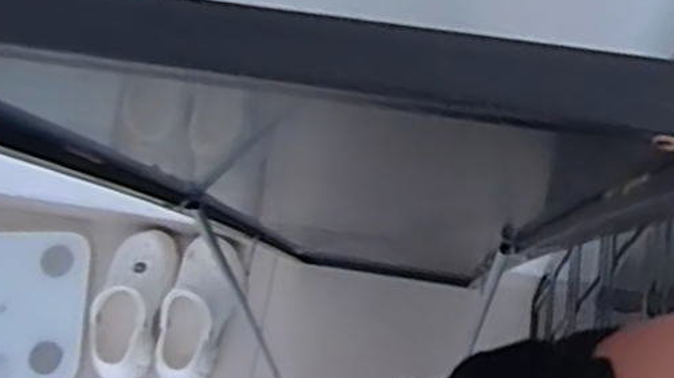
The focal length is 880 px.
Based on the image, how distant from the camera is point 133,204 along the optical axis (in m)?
1.567

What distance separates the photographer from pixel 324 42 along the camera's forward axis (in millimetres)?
200

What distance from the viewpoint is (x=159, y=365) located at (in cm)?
144.7

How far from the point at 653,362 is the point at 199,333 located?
1.162 metres

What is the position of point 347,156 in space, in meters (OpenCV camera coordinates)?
(0.014, -0.044, 1.197)

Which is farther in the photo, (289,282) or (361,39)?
(289,282)

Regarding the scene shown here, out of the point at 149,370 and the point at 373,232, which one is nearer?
the point at 373,232

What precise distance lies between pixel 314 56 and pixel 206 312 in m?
1.285

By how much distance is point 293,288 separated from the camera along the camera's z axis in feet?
5.015

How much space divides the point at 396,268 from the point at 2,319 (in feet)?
2.199

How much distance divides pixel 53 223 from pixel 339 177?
0.597 metres

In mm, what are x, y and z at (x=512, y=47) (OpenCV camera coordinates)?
(39, -31, 194)

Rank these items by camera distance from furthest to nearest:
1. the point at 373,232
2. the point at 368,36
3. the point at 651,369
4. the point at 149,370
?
the point at 149,370 > the point at 373,232 > the point at 651,369 > the point at 368,36

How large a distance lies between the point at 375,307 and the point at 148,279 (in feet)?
1.283

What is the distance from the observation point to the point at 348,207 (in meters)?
1.226

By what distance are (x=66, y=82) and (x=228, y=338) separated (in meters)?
1.027

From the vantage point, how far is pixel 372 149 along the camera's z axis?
3.913ft

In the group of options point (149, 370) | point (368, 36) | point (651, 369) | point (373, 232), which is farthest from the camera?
point (149, 370)

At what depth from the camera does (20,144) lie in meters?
0.501

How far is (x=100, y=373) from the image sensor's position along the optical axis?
1.446 meters

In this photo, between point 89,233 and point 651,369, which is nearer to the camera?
point 651,369

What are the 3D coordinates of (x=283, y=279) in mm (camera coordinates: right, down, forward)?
(-90, 155, 1516)

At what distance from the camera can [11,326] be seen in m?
1.451
